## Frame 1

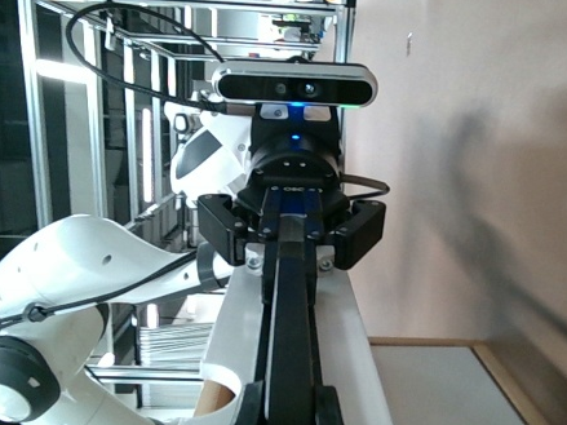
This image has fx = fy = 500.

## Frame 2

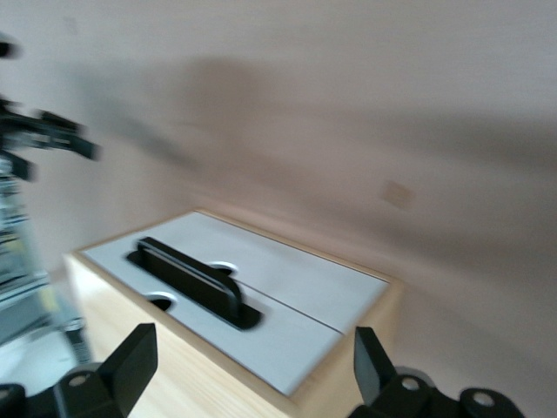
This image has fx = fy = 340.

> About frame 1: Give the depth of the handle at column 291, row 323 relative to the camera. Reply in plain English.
The depth is 18.0 centimetres.
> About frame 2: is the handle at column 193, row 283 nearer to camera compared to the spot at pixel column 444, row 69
no
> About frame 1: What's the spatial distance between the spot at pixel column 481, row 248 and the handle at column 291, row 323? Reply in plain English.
Looks like 27.3 centimetres.
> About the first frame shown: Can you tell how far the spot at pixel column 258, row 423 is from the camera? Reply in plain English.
I'd say 13.6 centimetres.
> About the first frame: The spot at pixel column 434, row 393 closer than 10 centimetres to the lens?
no
